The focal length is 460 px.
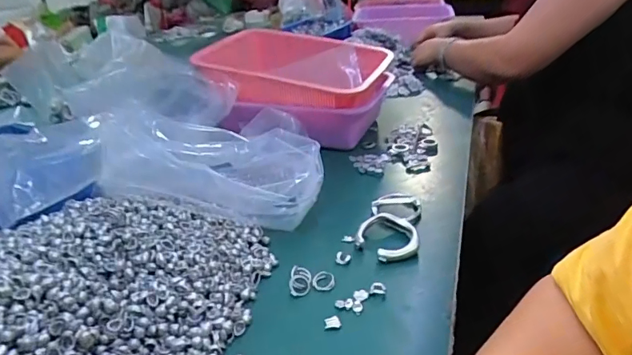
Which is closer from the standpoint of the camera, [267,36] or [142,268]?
[142,268]

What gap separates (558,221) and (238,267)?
698 millimetres

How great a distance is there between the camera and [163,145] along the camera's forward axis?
512 millimetres

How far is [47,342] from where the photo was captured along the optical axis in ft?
1.128

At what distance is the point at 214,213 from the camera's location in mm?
526

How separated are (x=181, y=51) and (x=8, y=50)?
0.457 m

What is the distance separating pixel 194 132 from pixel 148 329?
0.754ft

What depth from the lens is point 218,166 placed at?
0.565 meters

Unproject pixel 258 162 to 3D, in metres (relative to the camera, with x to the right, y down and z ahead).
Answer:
(-0.073, -0.019, 0.578)

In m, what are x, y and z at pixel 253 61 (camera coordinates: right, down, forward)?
(-0.102, -0.189, 0.741)

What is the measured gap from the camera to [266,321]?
41.3 centimetres

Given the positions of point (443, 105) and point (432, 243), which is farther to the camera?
point (443, 105)

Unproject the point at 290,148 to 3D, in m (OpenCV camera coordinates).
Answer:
(-0.031, -0.036, 0.569)

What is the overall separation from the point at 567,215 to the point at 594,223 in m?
0.058

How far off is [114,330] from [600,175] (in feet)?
2.827

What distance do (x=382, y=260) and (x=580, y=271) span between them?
0.204 m

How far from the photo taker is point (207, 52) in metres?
0.697

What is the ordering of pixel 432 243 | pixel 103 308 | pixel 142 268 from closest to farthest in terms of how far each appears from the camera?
pixel 103 308
pixel 142 268
pixel 432 243

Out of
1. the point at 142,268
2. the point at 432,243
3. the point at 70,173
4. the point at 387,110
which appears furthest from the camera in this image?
the point at 387,110

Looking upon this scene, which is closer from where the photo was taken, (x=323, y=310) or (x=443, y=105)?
(x=323, y=310)

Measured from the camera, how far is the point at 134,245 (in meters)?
0.448

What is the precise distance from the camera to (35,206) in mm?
483

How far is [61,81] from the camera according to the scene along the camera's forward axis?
89.2 cm
